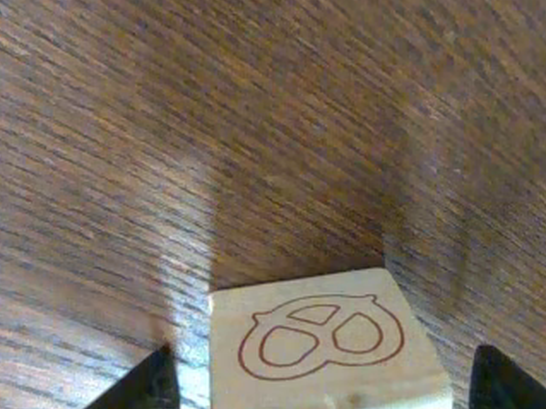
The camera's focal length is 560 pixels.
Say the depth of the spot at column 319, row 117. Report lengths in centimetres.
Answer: 8.8 cm.
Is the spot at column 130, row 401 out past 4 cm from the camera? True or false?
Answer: True.
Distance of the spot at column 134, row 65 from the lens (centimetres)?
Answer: 8.2 cm.
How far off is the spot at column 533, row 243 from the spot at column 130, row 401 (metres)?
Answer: 0.075 m.
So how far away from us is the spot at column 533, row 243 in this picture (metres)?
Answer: 0.101 m.
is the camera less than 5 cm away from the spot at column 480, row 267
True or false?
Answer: False.
